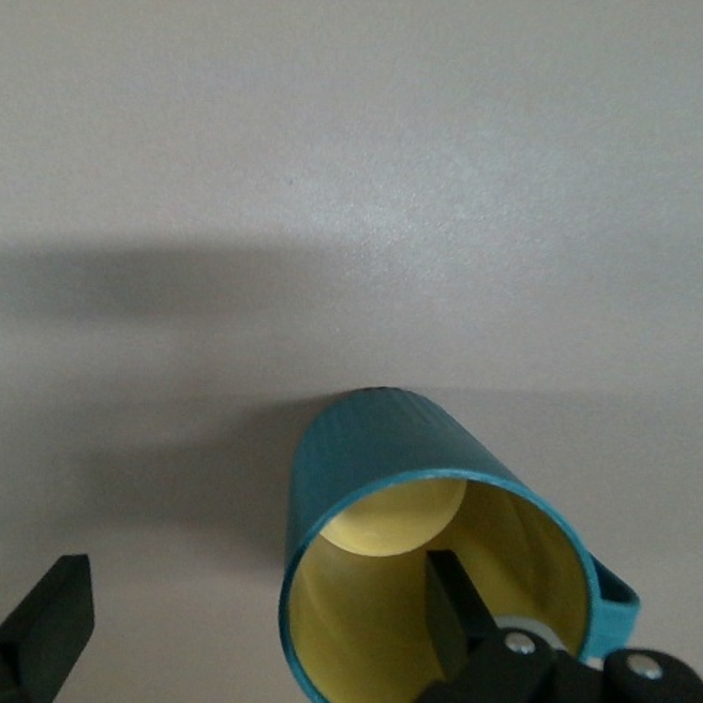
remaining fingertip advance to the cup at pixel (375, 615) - 1.1 in
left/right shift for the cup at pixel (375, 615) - 1.5 in right
